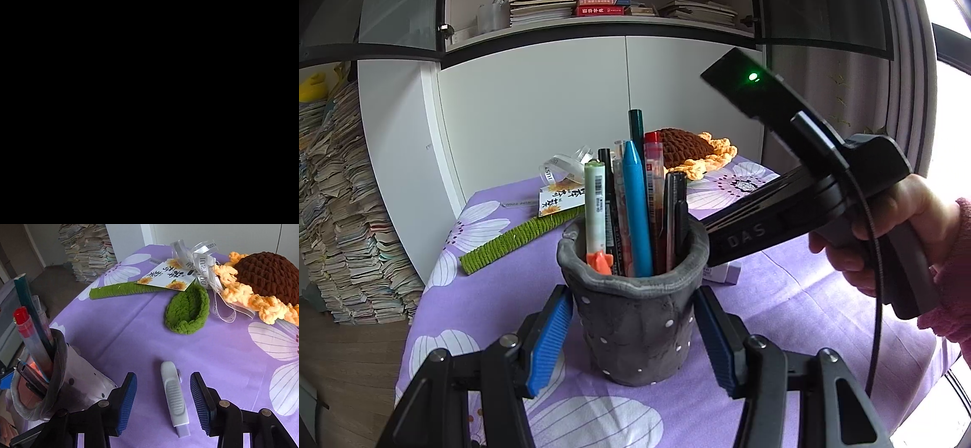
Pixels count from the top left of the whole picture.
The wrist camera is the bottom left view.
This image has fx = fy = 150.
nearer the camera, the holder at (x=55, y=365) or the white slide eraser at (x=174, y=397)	holder
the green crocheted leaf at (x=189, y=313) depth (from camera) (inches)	7.5
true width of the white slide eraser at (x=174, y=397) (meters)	0.016
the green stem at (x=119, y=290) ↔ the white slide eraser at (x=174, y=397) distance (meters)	0.201
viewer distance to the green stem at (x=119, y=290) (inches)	9.6
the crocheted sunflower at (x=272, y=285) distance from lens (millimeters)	136
